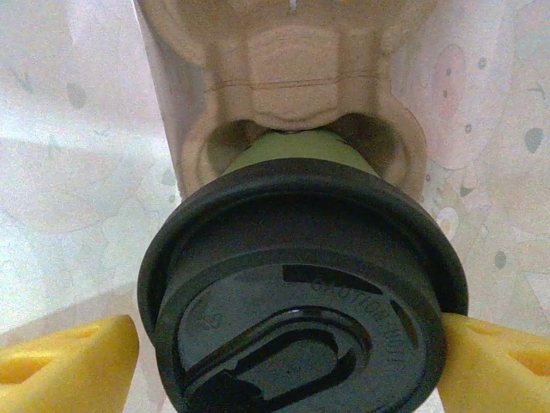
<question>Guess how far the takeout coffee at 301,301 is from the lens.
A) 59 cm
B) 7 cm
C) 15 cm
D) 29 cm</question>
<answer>B) 7 cm</answer>
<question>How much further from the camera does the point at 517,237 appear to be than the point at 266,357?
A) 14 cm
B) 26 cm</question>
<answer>A) 14 cm</answer>
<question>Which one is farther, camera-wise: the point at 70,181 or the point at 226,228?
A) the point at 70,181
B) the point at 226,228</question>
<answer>A) the point at 70,181</answer>
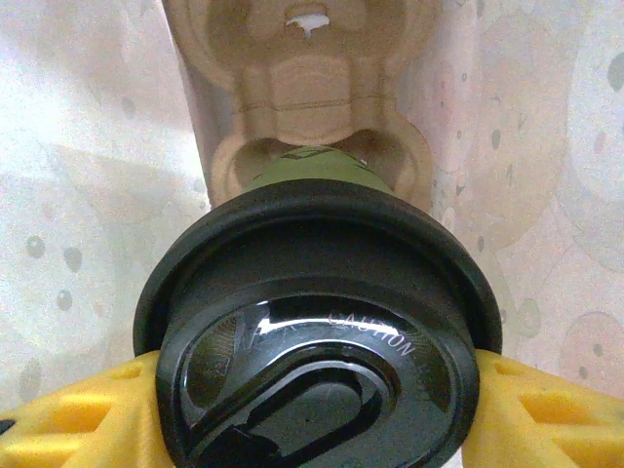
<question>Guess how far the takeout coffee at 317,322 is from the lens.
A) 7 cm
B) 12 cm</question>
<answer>A) 7 cm</answer>
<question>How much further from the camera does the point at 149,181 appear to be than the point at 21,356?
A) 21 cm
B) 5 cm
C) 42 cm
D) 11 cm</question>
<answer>B) 5 cm</answer>
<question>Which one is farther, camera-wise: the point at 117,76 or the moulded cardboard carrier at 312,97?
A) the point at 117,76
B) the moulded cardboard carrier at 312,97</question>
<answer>B) the moulded cardboard carrier at 312,97</answer>
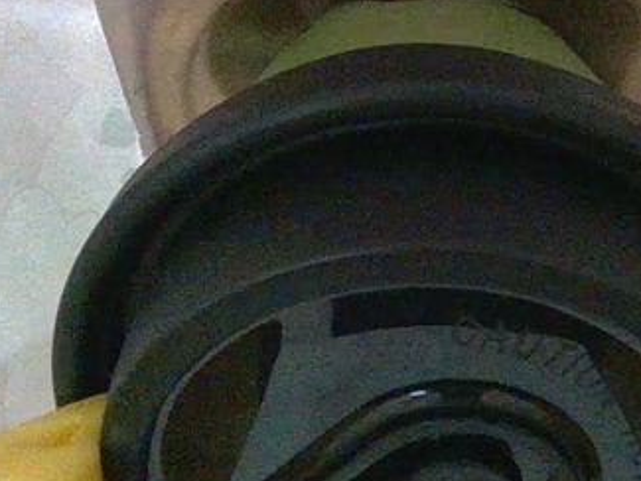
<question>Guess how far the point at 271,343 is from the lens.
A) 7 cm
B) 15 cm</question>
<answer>A) 7 cm</answer>
